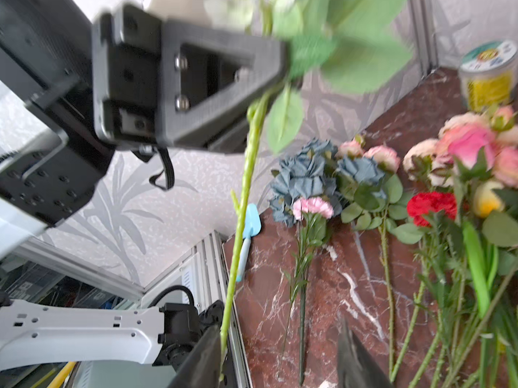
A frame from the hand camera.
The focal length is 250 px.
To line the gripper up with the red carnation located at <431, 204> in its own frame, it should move 8 inches to the right and 3 inches down.
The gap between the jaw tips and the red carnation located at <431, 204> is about 13 inches.
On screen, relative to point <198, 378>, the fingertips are higher.
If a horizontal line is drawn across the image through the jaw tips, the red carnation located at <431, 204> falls above it.
